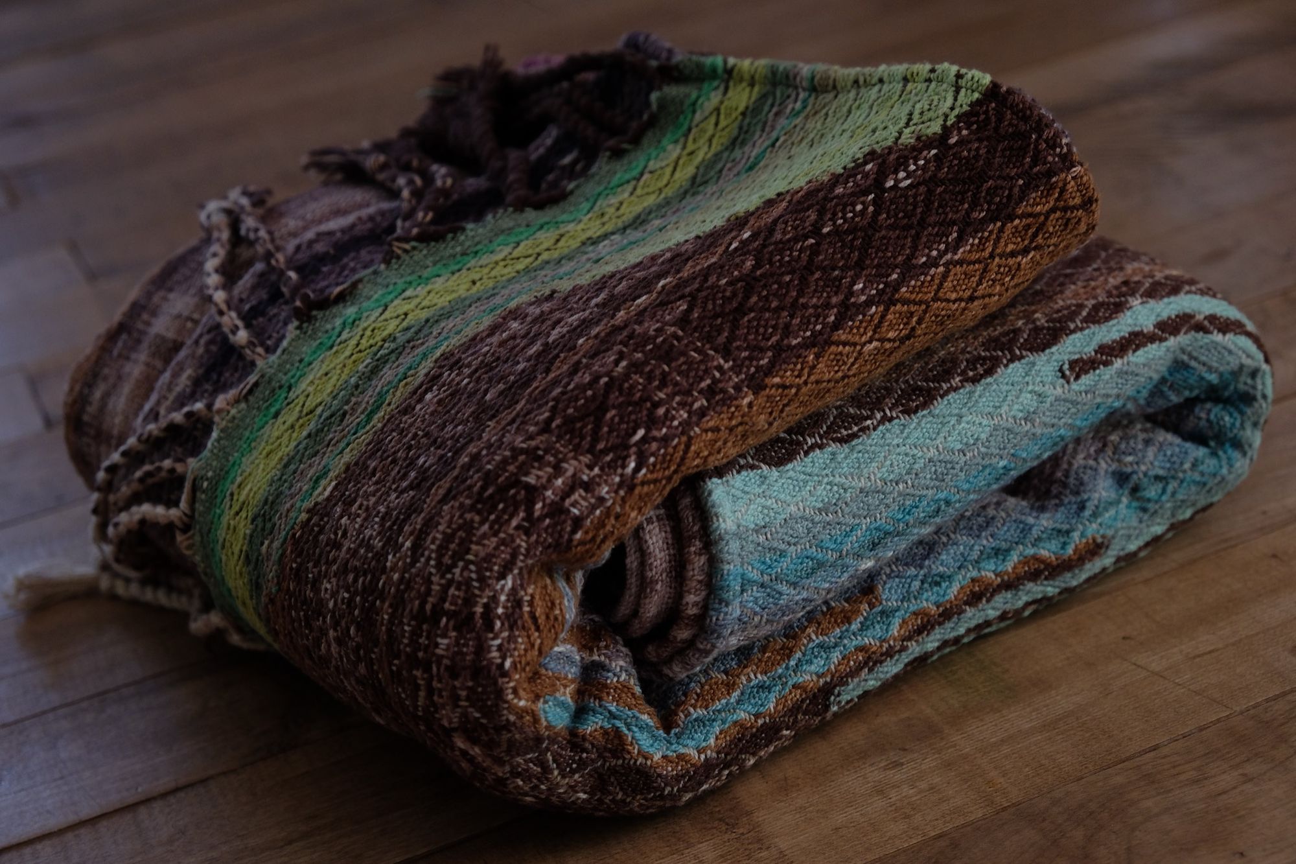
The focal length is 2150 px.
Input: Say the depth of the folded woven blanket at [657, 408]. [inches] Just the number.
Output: 25.2
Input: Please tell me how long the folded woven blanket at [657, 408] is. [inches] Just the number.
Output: 15.0
